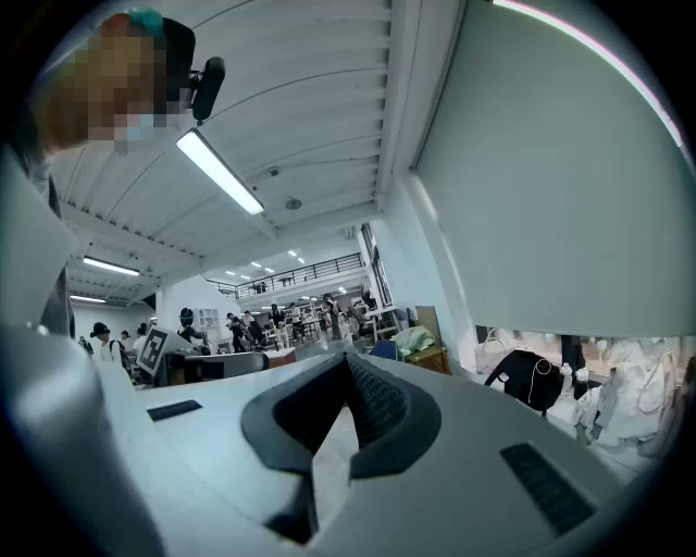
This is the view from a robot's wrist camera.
By what amount is the point at (425, 359) deeper than the point at (473, 211)?

The point at (425, 359) is farther by 0.17 m.

What's the range from the camera to the point at (295, 213)?

Maybe 2.52 m.

How far is the point at (209, 239) located from the point at (473, 211)?

I get 3.67 m.

What is the distance between the camera and the point at (452, 161)?

The depth is 1.01 m.

Does the point at (359, 202) sit beyond the 4 m mark from the camera?

no

What's the depth to the point at (209, 239)?

It's 2.40 m away.

The point at (425, 359) is how far from the point at (359, 202)?

Roughly 2.55 m in a straight line.

